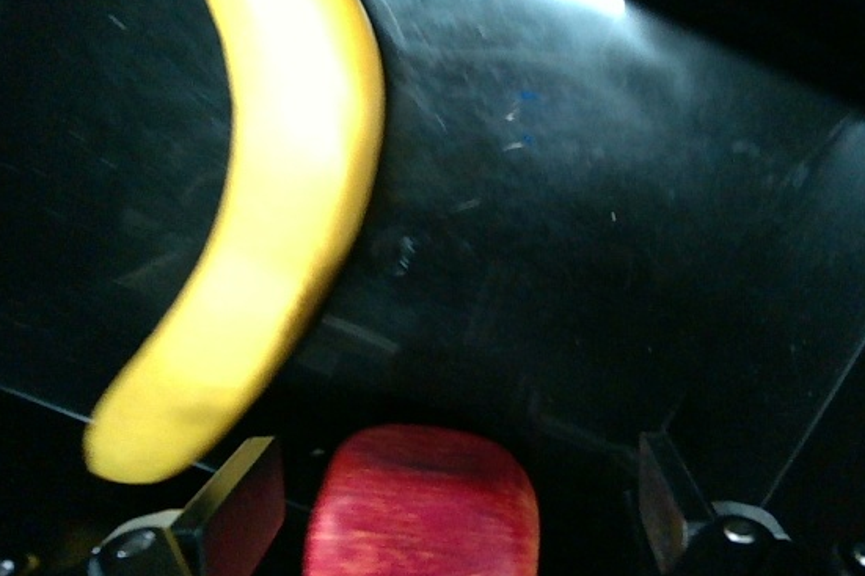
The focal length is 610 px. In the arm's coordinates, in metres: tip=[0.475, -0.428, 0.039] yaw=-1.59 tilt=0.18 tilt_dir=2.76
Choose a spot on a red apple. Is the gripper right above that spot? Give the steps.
Red apple: at (423, 507)
Going straight down, the gripper lands at: (481, 364)
Offset right in the picture ≈ -0.013 m
Offset up in the picture ≈ -0.019 m
Picture right, in the arm's axes = (cos(yaw), sin(yaw)) = (cos(-1.59), sin(-1.59)) = (-0.019, -1.000)
Picture up, in the arm's axes = (-sin(yaw), cos(yaw)) = (1.000, -0.019)
Move = offset right * picture right + offset up * picture up = -0.013 * (-0.019, -1.000) + (-0.019) * (1.000, -0.019) = (-0.019, 0.013) m
Goal = tip + move = (0.475, -0.428) + (-0.019, 0.013) = (0.456, -0.415) m
Length of the move = sqrt((-0.019)^2 + 0.013^2) = 0.023 m
Lined up (within 0.02 m)? 0.023 >= 0.02, so no
